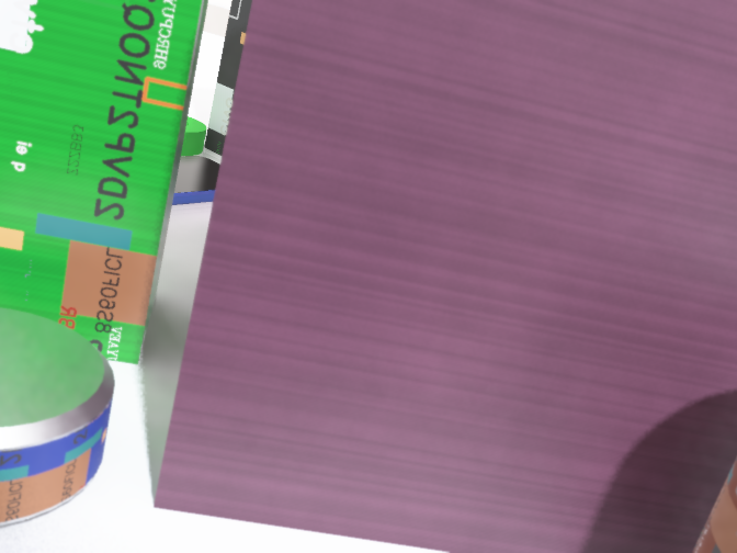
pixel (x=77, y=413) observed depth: 10.4 in
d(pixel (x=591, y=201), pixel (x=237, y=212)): 4.1 in
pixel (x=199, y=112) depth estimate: 32.2 in
